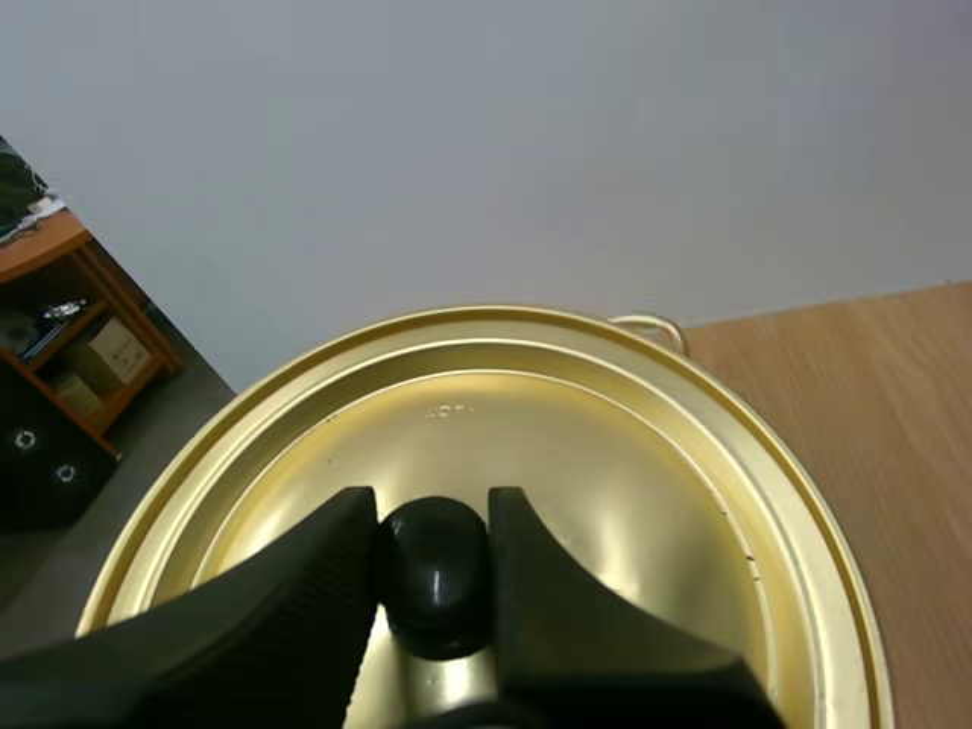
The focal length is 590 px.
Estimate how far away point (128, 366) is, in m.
2.256
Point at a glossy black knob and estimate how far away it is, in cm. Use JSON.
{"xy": [436, 570], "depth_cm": 10.6}
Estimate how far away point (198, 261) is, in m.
0.466
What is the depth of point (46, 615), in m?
1.572
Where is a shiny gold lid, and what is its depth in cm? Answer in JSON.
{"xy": [606, 456], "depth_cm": 15.8}
